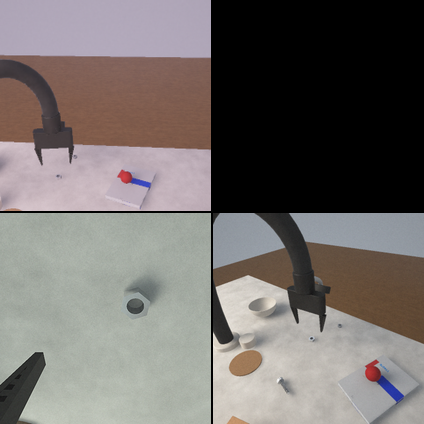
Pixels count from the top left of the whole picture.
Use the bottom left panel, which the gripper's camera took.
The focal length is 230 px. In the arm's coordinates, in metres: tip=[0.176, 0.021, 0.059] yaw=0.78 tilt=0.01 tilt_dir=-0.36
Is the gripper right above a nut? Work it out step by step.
Nut: pixel (135, 311)
Where the gripper would land: (133, 305)
Error right in the image ≈ 0.001 m
Error up in the image ≈ -0.003 m
Image right, in the arm's axes = (cos(yaw), sin(yaw)) = (cos(0.78), sin(0.78)) = (0.711, 0.703)
Image up, in the arm's axes = (-sin(yaw), cos(yaw)) = (-0.703, 0.711)
Move = error right · image right + error up · image up = 0.001 · (0.711, 0.703) + (-0.003) · (-0.703, 0.711) = (0.003, -0.001) m
Goal = tip + move = (0.176, 0.021) + (0.003, -0.001) = (0.179, 0.020) m
Length of the move = √(0.003² + (-0.001)²) = 0.003 m
Lined up (within 0.02 m)? 0.003 < 0.02, so yes
